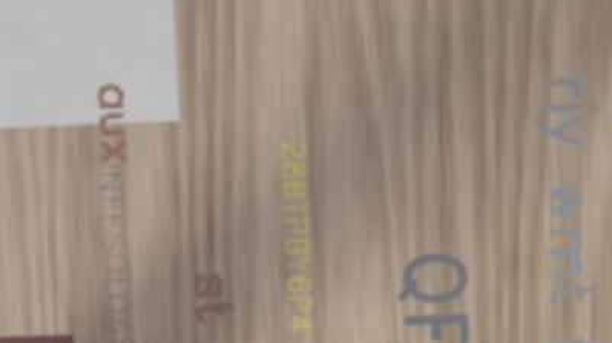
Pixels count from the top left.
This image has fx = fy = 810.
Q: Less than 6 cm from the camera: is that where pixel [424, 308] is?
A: no
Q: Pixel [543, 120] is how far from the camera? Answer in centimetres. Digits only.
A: 14.2
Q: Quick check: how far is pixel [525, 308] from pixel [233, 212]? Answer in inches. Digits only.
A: 2.1
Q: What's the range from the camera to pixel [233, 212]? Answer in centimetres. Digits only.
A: 14.2
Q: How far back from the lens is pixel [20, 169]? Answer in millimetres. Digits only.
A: 141
